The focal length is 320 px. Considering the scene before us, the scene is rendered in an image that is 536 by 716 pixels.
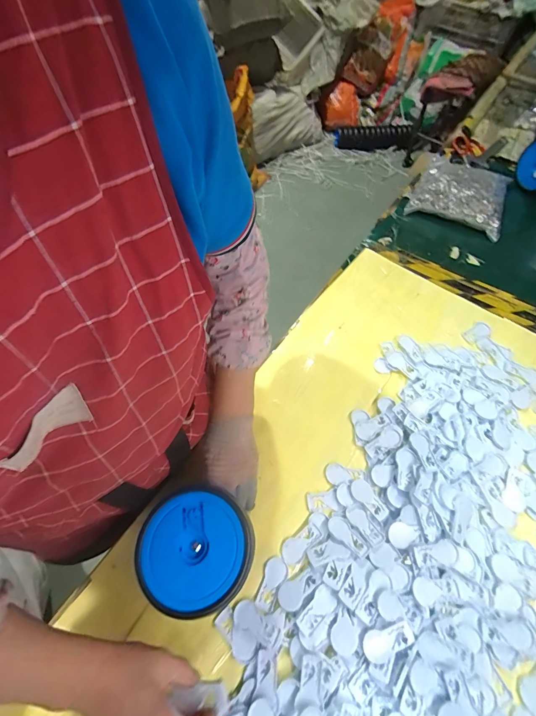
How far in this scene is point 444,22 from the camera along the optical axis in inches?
76.80

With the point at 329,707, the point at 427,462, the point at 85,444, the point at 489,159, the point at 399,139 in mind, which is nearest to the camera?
the point at 85,444

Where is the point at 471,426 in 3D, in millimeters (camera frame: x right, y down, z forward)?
(342, 115, 546)

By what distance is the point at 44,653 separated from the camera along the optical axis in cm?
28.4

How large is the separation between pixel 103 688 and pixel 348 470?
38.4cm

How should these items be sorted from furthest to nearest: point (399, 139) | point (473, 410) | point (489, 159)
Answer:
point (399, 139), point (489, 159), point (473, 410)

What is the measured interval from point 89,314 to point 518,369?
71.8cm

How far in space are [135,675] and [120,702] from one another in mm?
20

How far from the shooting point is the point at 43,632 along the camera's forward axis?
294 mm

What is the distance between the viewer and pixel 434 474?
0.50m

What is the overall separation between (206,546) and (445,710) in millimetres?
339

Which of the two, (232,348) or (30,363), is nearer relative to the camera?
(30,363)

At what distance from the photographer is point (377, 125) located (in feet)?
7.57

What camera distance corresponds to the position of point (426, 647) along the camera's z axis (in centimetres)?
40.8

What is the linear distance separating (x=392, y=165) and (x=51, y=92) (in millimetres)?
2540

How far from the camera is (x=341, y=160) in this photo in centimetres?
221.8

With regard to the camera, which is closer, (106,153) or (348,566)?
(106,153)

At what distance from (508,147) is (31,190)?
4.850ft

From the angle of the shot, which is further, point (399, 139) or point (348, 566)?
point (399, 139)

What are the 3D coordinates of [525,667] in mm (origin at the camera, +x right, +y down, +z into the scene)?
(325, 390, 408)

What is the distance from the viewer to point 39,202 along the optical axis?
5.98 inches

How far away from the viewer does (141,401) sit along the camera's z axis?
27.0 cm

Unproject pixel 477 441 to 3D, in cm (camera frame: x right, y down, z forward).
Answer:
(34.7, 13.8, 53.7)
